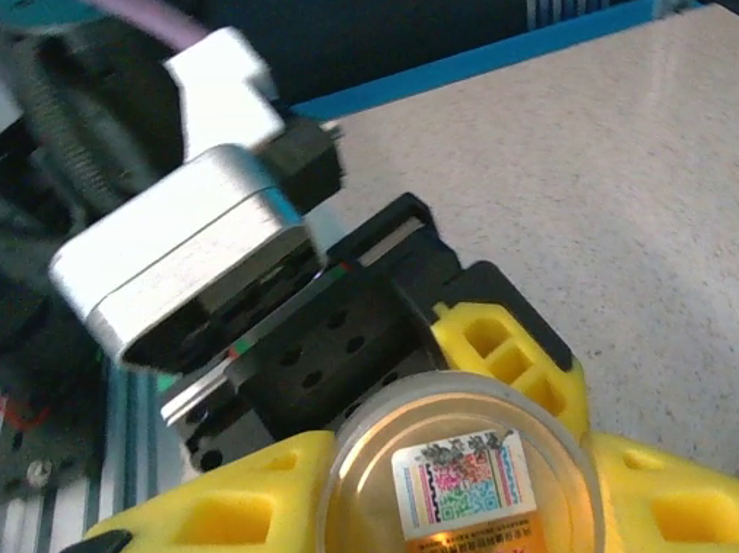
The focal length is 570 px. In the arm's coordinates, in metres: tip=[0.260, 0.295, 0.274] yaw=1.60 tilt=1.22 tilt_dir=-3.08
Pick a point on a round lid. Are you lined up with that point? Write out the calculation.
Round lid: pixel (462, 493)
Where the gripper would land if lowered straight down: (461, 467)
Gap right in the picture ≈ 0.001 m
Gap up in the picture ≈ -0.011 m
Picture right, in the arm's axes = (cos(yaw), sin(yaw)) = (cos(1.60), sin(1.60)) = (-0.029, 1.000)
Picture up, in the arm's axes = (-sin(yaw), cos(yaw)) = (-1.000, -0.029)
Move = gap right * picture right + gap up * picture up = 0.001 * (-0.029, 1.000) + (-0.011) * (-1.000, -0.029) = (0.011, 0.001) m
Goal = tip + move = (0.260, 0.295) + (0.011, 0.001) = (0.271, 0.296) m
Length of the move = sqrt(0.011^2 + 0.001^2) = 0.011 m
Lined up (within 0.02 m)? 0.011 < 0.02, so yes
